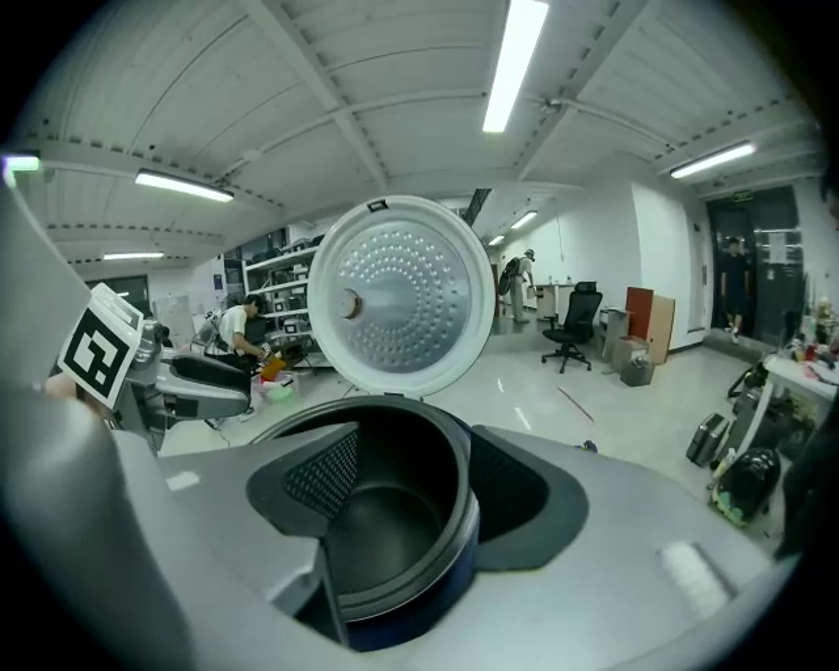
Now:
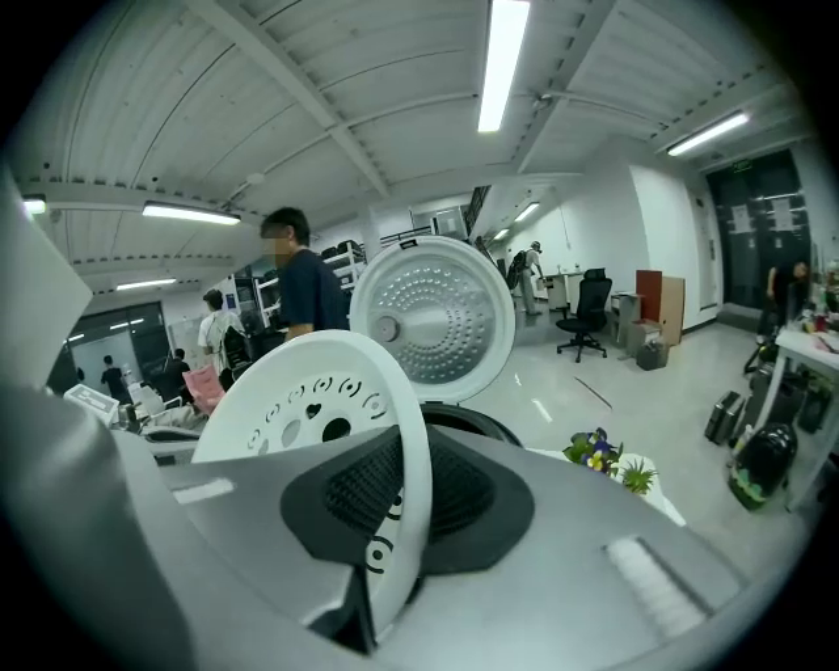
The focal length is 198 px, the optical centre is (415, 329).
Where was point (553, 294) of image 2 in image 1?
[543, 303]
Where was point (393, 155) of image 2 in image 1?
[396, 147]
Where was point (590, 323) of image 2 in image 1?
[577, 335]
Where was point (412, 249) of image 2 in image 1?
[382, 212]
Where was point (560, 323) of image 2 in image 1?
[547, 332]
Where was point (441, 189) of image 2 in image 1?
[440, 187]
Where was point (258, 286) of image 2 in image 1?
[246, 268]
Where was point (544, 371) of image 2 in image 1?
[527, 379]
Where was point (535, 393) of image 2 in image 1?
[516, 400]
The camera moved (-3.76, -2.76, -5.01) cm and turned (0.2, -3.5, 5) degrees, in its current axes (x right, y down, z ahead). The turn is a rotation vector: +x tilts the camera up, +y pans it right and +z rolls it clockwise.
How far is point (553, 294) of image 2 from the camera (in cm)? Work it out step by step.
Same point in image 1: (543, 303)
Lens distortion: too large to triangulate
Depth ~ 346.7 cm
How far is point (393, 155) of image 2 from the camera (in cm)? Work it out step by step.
Same point in image 1: (396, 147)
Lens distortion: too large to triangulate
Depth ~ 195.6 cm
